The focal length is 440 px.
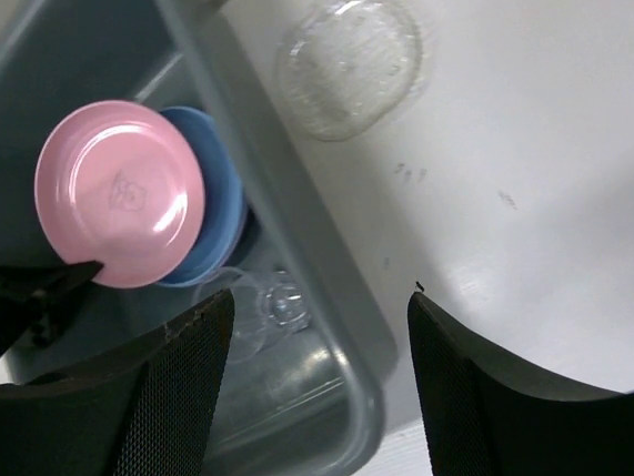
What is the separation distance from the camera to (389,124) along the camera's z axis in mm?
404

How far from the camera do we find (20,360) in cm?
45.2

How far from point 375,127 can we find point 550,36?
0.159 metres

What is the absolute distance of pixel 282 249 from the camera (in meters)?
0.286

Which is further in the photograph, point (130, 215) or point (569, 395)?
point (130, 215)

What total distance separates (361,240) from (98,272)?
0.980 feet

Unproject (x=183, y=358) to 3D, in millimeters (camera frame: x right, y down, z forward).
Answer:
(-32, 29, 104)

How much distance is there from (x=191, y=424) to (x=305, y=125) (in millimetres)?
375

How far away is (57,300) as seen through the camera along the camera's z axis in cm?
43.3

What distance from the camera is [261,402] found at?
46.6 centimetres

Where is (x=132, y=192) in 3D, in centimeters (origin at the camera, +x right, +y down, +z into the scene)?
(-20.3, -5.0, 48.9)

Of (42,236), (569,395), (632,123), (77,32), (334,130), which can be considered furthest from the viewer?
(42,236)

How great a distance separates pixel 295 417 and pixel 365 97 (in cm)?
32.5

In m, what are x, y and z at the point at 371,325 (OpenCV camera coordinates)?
(0.051, 0.082, 0.403)

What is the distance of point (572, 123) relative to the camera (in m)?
0.328

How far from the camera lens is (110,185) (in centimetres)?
49.5

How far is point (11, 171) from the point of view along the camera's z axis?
553 millimetres

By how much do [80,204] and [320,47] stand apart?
0.320m

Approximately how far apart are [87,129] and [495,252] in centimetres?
44.0

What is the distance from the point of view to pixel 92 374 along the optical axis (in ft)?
0.264

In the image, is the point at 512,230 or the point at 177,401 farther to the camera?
the point at 512,230

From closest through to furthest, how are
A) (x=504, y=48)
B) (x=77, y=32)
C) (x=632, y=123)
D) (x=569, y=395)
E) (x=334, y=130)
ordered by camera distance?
(x=569, y=395)
(x=632, y=123)
(x=504, y=48)
(x=334, y=130)
(x=77, y=32)

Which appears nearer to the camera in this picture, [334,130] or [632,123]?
[632,123]
